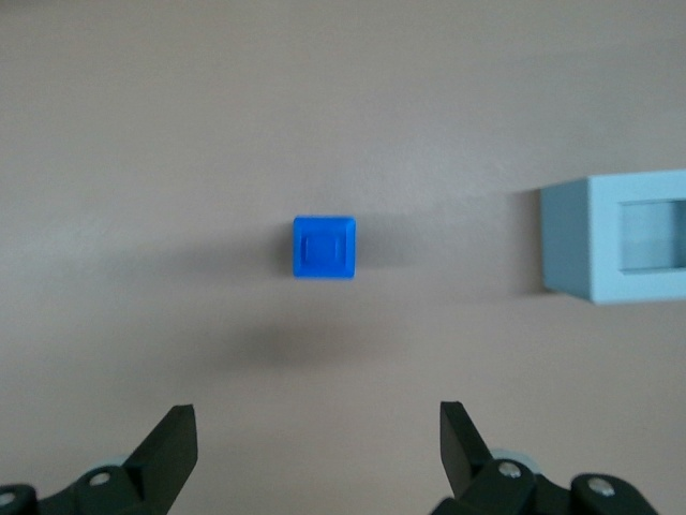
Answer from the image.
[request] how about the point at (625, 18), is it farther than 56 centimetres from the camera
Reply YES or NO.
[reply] NO.
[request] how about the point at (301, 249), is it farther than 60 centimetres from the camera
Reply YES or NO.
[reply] NO.
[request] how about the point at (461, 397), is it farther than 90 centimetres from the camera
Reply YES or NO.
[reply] NO.
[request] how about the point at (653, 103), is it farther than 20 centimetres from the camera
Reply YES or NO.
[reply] YES.
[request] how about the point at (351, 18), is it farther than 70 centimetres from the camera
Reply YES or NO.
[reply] NO.
